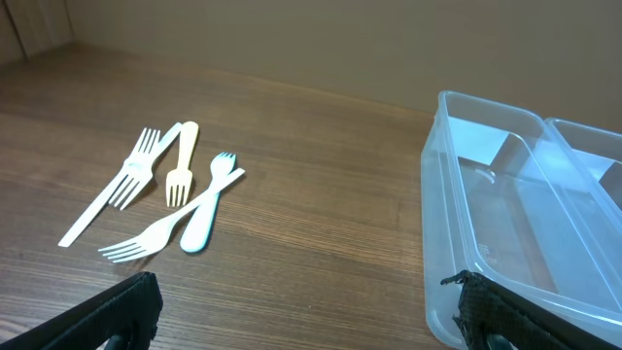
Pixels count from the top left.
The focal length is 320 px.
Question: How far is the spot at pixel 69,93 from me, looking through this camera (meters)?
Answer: I'd estimate 0.459 meters.

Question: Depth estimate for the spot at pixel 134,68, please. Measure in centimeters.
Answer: 56.1 centimeters, roughly.

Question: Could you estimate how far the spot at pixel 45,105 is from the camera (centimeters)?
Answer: 42.7 centimeters, roughly.

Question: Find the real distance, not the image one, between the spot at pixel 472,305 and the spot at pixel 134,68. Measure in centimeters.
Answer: About 63.8 centimeters.

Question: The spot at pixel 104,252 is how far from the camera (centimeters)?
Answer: Around 26.8 centimeters.

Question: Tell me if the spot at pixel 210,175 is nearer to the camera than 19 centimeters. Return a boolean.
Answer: False

